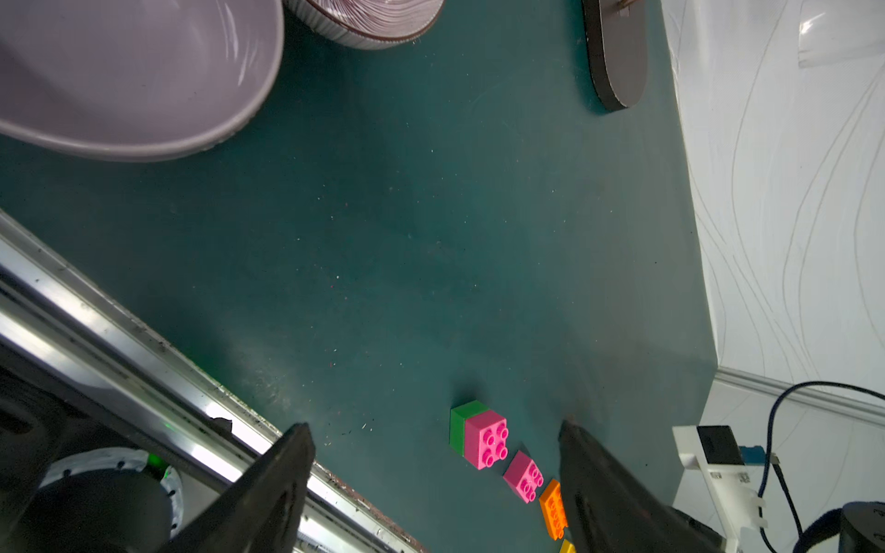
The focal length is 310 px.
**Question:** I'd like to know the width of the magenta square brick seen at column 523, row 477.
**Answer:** About 3.6 cm.

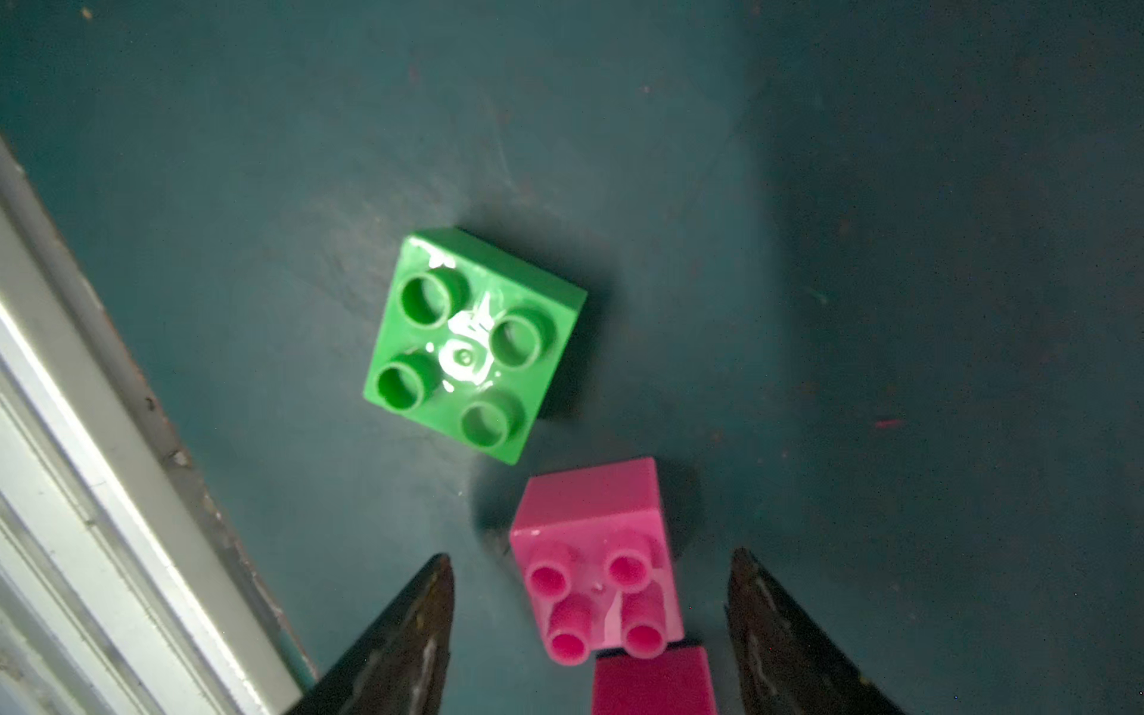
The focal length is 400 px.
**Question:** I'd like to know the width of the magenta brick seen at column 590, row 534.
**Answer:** About 2.9 cm.

